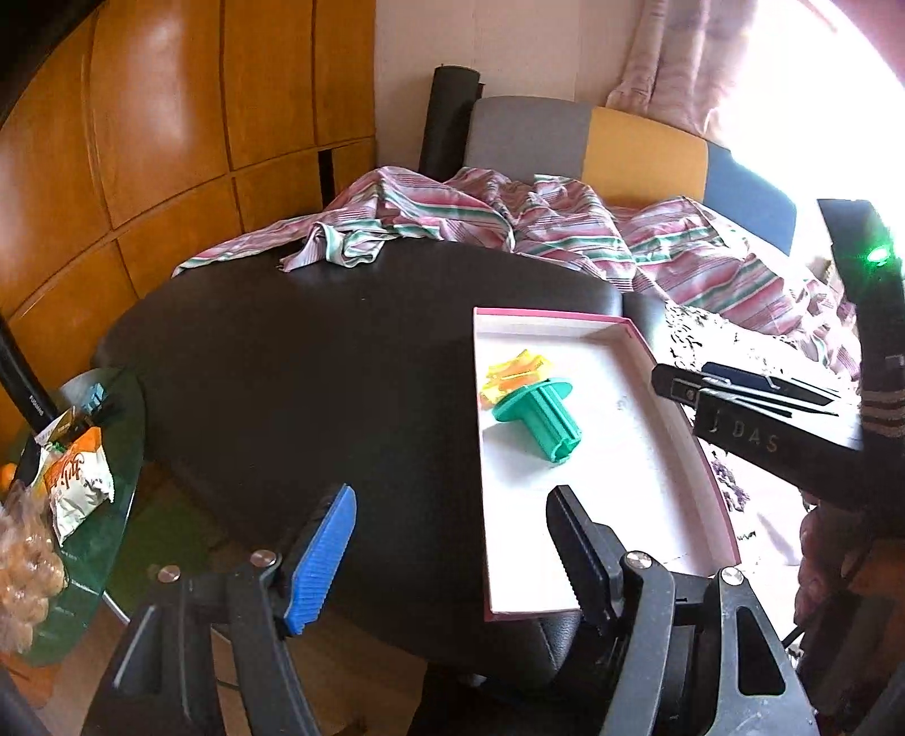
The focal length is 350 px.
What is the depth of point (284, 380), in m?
0.339
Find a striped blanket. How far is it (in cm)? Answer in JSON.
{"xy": [677, 251], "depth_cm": 63.5}
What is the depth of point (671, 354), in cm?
38.2
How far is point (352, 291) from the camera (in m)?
0.468
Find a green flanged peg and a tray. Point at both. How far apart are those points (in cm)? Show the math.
Green flanged peg: at (535, 405), depth ~ 26.9 cm
Tray: at (639, 471), depth ~ 26.0 cm
Gap in the image plane ~ 10.9 cm
Depth gap = 26.9 - 26.0 = 0.9 cm
Straight-line distance = sqrt(gap in the image plane**2 + depth gap**2) = sqrt(10.9**2 + 0.9**2) = 10.9 cm
